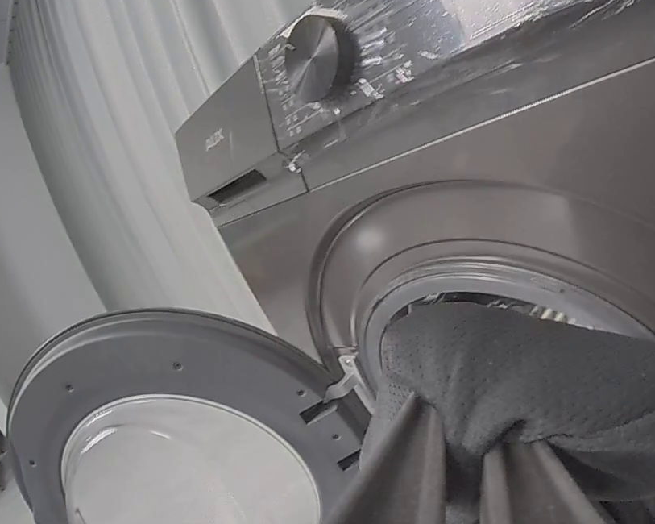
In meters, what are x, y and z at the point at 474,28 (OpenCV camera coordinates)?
(0.070, -0.118, 0.181)

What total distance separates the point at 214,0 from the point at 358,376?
108.5cm

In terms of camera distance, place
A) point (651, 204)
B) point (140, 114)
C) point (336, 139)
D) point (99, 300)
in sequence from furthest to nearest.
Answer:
1. point (99, 300)
2. point (140, 114)
3. point (336, 139)
4. point (651, 204)

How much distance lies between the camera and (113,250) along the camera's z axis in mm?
2873

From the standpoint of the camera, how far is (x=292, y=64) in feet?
0.909

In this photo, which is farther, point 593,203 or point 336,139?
point 336,139

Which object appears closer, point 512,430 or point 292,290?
point 512,430

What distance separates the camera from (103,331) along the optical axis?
0.444 m

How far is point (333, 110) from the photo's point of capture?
0.910 feet

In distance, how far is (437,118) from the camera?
0.232 m

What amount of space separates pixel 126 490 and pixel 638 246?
1.892 feet

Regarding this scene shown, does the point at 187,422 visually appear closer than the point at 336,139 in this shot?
No

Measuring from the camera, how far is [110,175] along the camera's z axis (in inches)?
89.51

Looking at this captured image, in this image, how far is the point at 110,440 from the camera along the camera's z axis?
0.465m

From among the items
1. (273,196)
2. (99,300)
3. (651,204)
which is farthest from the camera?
(99,300)

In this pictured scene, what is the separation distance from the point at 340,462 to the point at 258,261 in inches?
9.70

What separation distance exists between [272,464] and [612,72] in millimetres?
501

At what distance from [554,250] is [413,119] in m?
0.122

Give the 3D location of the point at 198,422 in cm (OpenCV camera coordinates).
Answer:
(-14.4, 17.4, 46.7)

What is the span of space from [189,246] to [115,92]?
76.7 centimetres

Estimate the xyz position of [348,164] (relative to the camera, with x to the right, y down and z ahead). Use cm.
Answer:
(1.4, -7.0, 30.5)

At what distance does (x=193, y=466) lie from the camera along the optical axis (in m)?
0.480

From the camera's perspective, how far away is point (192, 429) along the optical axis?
18.44 inches
